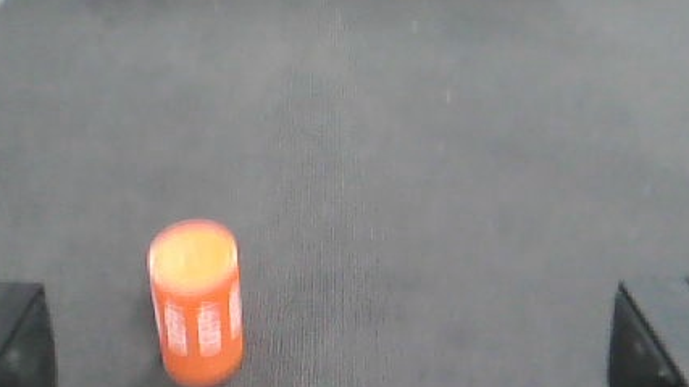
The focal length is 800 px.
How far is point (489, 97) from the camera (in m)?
0.674
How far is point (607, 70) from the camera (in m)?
0.718
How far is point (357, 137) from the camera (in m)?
0.624
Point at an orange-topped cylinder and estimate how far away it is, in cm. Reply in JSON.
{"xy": [191, 258], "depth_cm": 41.0}
